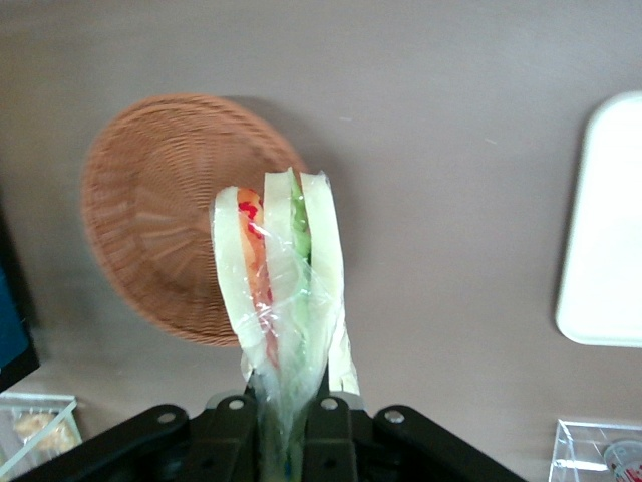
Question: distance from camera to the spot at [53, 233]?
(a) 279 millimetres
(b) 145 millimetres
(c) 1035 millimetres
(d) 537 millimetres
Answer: d

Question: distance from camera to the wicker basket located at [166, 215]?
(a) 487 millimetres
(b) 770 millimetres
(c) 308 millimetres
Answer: a

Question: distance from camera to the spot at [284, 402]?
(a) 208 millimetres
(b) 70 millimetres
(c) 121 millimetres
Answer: c

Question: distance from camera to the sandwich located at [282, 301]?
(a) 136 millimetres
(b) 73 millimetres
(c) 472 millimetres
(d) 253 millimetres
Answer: a

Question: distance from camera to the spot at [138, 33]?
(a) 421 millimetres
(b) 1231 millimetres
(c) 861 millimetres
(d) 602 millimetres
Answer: a

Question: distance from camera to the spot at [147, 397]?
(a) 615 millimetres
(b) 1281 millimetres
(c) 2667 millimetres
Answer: a

